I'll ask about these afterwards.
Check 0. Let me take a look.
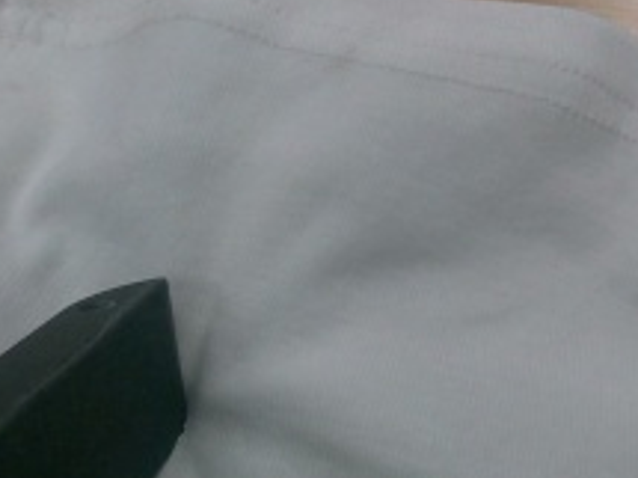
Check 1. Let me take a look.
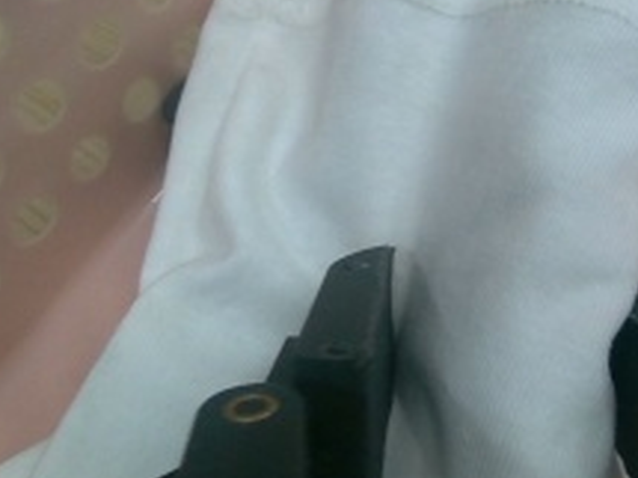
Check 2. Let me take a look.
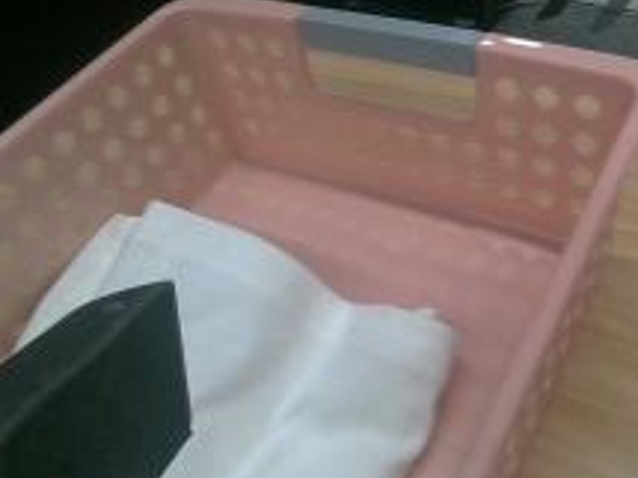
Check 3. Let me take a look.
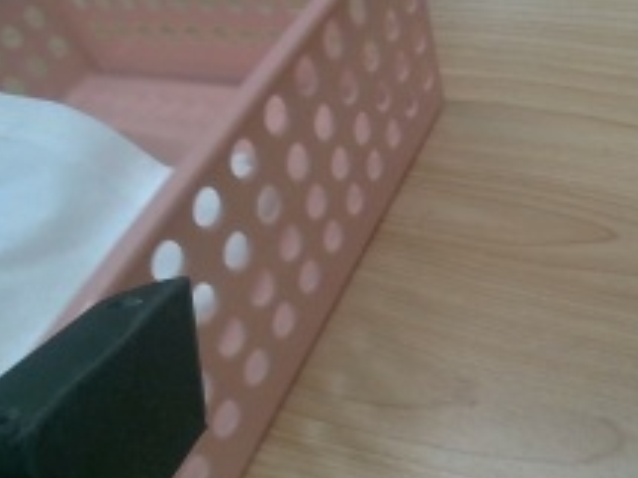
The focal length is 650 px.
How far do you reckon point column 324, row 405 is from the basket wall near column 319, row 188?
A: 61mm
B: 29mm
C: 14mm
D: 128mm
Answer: A
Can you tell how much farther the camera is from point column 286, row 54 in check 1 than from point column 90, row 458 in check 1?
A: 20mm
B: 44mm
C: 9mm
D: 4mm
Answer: A
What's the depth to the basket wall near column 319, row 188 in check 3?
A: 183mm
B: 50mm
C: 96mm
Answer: A
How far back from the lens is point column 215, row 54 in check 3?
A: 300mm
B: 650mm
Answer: A
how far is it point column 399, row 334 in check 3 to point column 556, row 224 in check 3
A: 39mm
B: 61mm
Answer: B
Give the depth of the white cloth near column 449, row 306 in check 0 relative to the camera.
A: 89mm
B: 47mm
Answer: A
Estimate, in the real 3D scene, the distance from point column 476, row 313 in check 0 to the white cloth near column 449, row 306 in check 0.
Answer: 4mm
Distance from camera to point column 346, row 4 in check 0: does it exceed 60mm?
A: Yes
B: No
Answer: A
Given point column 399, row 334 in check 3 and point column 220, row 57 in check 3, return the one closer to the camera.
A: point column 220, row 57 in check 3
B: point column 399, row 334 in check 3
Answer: B
